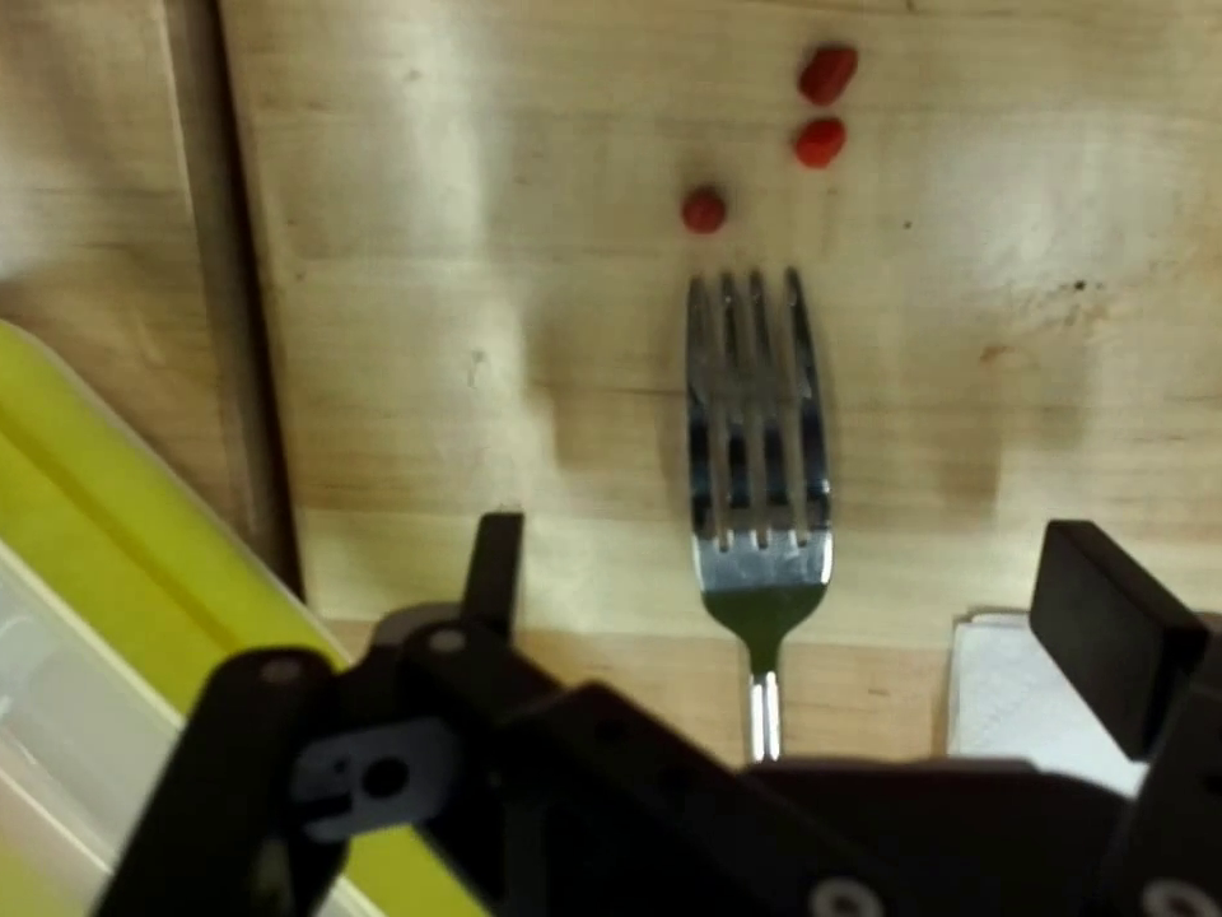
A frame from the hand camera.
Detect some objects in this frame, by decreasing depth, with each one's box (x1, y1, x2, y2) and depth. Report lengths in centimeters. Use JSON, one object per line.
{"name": "silver metal fork", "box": [686, 269, 832, 762], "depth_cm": 17.7}
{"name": "small red candy", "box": [681, 186, 727, 234], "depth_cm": 16.4}
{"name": "small red candy", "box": [794, 117, 846, 169], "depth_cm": 15.8}
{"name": "small red candy", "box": [798, 45, 858, 107], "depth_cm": 15.4}

